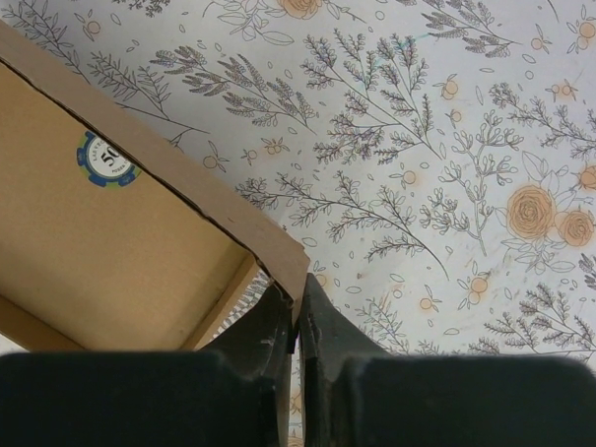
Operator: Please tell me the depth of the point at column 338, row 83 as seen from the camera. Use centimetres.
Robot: That's 28.5 cm.
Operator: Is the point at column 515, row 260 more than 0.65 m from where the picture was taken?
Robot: no
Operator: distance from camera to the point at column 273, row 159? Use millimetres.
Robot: Close to 281 mm.
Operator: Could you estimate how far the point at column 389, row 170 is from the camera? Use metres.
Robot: It's roughly 0.293 m from the lens.
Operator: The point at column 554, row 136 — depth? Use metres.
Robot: 0.310 m.
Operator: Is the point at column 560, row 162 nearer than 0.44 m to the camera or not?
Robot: yes
